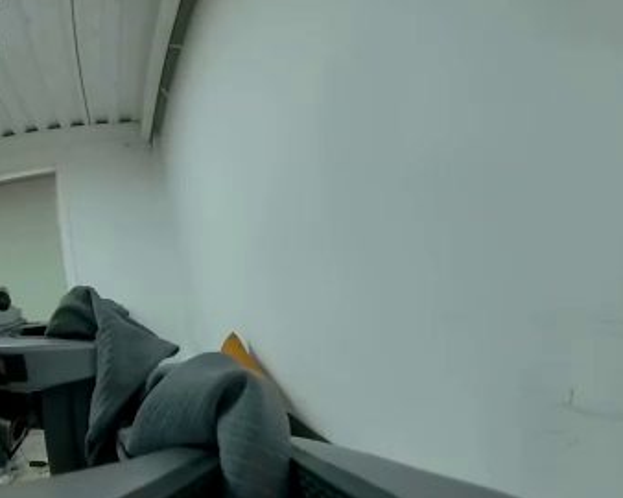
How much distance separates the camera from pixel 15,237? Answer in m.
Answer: 1.887m
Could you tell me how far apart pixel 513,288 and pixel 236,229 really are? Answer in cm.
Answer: 99.1cm
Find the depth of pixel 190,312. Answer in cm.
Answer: 212.8cm
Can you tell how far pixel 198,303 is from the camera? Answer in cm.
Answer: 187.1cm
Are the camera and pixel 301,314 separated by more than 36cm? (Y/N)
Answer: Y
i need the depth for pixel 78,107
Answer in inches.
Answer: 76.7in
